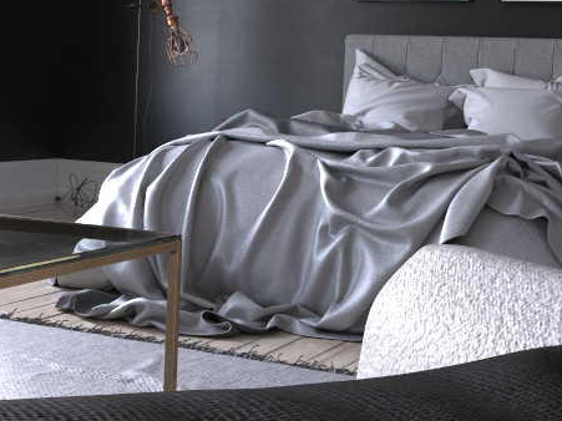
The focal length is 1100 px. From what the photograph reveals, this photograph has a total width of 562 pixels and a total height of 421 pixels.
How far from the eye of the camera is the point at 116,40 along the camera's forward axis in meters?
7.99

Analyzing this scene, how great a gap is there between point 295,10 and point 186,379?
4334mm

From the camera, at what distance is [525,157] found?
431cm

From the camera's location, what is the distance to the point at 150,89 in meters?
7.90

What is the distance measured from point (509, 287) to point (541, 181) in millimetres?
3592

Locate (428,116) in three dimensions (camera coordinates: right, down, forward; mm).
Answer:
(857, -548, 6400)

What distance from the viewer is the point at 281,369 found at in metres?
3.66

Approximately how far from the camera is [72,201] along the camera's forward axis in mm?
8201

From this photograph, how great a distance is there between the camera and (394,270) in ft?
13.6

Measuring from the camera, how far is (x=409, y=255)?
4.13 m

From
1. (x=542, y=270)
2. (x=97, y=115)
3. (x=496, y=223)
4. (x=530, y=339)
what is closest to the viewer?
(x=530, y=339)

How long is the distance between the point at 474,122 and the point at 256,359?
284cm

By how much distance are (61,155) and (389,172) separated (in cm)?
443

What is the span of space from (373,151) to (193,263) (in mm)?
884

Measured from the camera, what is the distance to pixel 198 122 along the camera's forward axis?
7759 millimetres

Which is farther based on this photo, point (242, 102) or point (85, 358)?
point (242, 102)

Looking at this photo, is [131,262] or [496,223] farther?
[131,262]

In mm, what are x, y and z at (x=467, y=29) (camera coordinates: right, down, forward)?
(1180, -1144, 6897)

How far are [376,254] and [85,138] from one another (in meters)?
4.42

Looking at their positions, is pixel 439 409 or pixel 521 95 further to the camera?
pixel 521 95

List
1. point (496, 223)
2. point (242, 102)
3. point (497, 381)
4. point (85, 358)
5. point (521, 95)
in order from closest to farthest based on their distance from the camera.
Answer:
point (497, 381) < point (85, 358) < point (496, 223) < point (521, 95) < point (242, 102)

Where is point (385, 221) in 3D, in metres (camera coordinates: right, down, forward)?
(0.40, 0.04, 4.25)

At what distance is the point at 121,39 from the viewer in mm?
7969
